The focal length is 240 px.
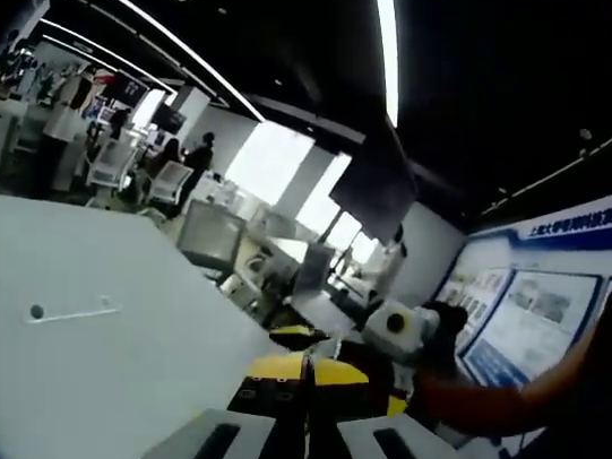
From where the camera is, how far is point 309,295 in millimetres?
1047

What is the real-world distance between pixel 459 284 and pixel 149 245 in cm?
362.0

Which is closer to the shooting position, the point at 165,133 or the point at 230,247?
the point at 230,247

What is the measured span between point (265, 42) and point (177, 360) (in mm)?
3603

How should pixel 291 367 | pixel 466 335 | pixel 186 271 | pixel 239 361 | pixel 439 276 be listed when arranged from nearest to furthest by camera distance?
pixel 291 367 → pixel 239 361 → pixel 186 271 → pixel 466 335 → pixel 439 276

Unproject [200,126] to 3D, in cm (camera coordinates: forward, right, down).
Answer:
(563.7, -284.6, -284.4)

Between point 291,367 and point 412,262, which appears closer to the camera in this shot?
point 291,367

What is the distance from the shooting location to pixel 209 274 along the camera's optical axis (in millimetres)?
1514

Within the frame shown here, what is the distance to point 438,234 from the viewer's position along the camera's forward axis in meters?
3.95

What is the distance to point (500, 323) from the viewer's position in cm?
142.5

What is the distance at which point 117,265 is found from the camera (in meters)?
0.58

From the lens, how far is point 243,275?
5.005 feet

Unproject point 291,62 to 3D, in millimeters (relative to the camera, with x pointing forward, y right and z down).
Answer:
(2721, -208, -2312)

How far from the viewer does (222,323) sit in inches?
27.11

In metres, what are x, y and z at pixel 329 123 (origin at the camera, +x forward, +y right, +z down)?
(4.004, 0.420, -1.905)

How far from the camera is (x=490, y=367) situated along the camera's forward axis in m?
1.17

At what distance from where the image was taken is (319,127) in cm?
413.0

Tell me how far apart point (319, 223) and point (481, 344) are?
3659mm

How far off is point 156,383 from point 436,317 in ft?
1.71

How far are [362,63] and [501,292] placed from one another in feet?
9.46

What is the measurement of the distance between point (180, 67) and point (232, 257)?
5.09m

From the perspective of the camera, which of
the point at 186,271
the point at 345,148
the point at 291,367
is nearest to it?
the point at 291,367
